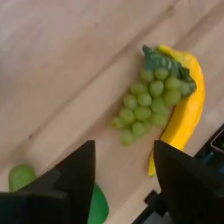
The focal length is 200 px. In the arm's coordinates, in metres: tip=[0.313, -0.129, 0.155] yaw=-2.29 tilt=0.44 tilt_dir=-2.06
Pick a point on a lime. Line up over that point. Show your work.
Lime: pixel (21, 177)
Spot straight below the gripper: (60, 101)
Gap right in the picture ≈ -0.054 m
Gap up in the picture ≈ -0.077 m
Picture right, in the arm's axes = (cos(yaw), sin(yaw)) = (cos(-2.29), sin(-2.29)) = (-0.659, -0.752)
Picture up, in the arm's axes = (-sin(yaw), cos(yaw)) = (0.752, -0.659)
Move = gap right × picture right + gap up × picture up = -0.054 × (-0.659, -0.752) + (-0.077) × (0.752, -0.659) = (-0.022, 0.091) m
Goal = tip + move = (0.313, -0.129) + (-0.022, 0.091) = (0.291, -0.038) m
Distance to move = √((-0.022)² + 0.091²) = 0.094 m
Lined up to begin with (within 0.02 m)? 0.094 ≥ 0.02, so no
